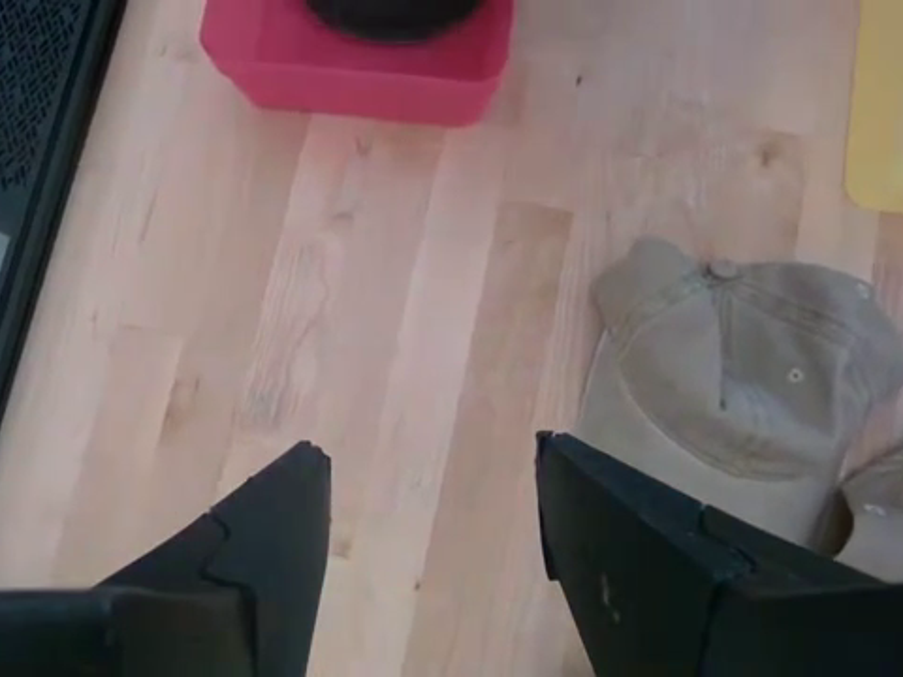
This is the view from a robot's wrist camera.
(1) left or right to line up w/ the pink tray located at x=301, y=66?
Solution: It's left for the pink tray located at x=301, y=66.
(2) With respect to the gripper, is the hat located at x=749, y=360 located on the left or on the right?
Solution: Right, as far as I can tell.
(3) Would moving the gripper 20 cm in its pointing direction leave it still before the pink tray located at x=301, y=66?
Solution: yes
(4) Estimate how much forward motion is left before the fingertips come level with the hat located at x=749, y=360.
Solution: Roughly 22.8 cm.
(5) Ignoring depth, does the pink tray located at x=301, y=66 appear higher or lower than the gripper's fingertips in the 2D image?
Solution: In the 2D image, the pink tray located at x=301, y=66 appears higher than the gripper's fingertips.
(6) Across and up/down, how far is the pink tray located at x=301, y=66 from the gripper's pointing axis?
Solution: Shift 5.3 cm to the left and 8.8 cm up.
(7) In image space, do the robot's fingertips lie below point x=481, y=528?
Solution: No.
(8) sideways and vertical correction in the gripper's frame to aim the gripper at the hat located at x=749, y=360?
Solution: The sideways and vertical offset from the gripper's axis to the hat located at x=749, y=360 is 20.6 cm to the right and 7.1 cm down.
